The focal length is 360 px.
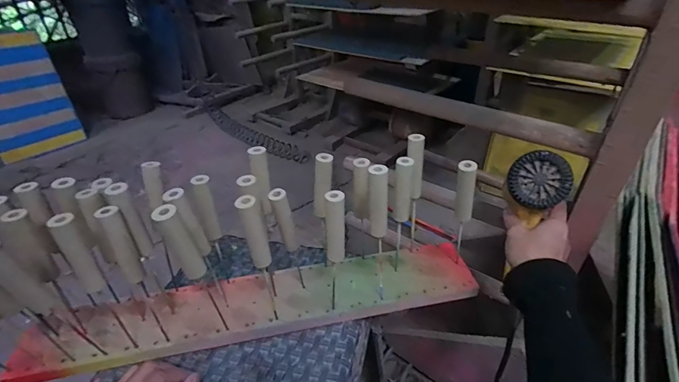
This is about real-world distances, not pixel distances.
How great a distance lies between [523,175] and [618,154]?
9.6cm

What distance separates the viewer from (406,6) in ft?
4.22

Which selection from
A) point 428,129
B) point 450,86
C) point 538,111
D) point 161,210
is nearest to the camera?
point 161,210

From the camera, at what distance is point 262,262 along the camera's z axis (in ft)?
1.21

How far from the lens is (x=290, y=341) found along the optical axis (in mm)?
436

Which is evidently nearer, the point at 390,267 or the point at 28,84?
the point at 390,267

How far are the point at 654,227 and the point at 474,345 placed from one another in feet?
1.23

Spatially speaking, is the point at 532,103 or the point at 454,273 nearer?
the point at 454,273

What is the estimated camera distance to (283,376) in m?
0.40

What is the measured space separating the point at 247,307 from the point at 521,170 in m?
0.38

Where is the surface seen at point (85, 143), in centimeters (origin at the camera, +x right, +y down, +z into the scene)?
(-169.6, -31.6, 245.4)

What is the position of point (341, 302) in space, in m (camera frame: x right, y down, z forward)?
(0.002, 0.138, 0.445)

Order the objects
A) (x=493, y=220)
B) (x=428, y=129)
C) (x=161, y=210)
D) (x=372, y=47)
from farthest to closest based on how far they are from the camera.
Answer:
(x=372, y=47) > (x=428, y=129) > (x=493, y=220) > (x=161, y=210)

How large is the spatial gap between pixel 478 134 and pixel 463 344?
91.0cm

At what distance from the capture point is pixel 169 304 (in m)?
0.46

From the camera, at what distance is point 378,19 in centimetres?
190.8

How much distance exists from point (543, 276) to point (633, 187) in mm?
223

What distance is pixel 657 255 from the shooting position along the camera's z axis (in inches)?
19.20

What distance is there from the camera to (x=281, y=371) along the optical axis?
40.1 cm

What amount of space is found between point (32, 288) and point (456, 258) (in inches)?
19.82

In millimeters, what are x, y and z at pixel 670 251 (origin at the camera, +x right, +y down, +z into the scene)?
(454, 83, 481)

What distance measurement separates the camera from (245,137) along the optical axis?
207.0 cm

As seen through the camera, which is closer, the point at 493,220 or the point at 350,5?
the point at 493,220
